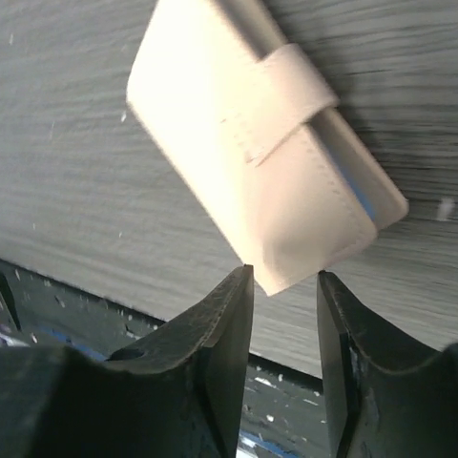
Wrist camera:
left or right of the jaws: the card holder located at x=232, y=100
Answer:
Left
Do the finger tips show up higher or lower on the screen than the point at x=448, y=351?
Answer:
Higher
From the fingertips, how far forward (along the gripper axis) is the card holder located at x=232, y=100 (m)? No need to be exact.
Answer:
About 0.03 meters
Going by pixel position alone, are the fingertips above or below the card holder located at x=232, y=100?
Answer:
Below
